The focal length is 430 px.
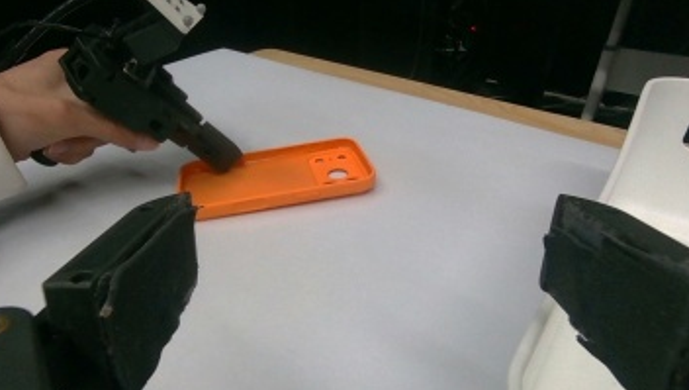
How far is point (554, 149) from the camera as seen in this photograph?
1.285 feet

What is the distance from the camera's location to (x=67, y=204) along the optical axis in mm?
321

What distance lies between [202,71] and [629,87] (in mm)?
1542

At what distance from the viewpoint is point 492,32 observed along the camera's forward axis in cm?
196.5

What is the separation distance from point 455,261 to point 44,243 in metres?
0.277

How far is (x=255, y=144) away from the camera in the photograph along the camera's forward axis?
404 mm

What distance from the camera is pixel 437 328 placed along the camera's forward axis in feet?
0.748

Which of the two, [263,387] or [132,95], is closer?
[263,387]

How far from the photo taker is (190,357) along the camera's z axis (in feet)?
0.696

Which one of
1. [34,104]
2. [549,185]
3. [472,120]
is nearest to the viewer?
[34,104]

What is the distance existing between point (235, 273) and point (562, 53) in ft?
5.978

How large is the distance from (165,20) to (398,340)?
23.5cm

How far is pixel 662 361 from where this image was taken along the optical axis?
66 mm

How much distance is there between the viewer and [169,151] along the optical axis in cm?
38.9

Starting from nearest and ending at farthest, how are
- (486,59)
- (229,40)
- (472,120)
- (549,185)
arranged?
(549,185) < (472,120) < (229,40) < (486,59)

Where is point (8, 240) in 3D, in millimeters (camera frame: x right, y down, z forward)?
(-236, 32, 286)

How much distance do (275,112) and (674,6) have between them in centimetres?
166.5

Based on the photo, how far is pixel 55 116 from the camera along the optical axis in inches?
10.88

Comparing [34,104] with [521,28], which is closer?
[34,104]

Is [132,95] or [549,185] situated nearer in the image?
[132,95]

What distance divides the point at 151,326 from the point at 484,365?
0.591 feet

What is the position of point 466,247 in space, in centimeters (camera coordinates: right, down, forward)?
(7.9, 3.4, 28.1)

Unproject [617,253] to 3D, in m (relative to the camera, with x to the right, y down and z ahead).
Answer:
(0.046, 0.010, 0.074)
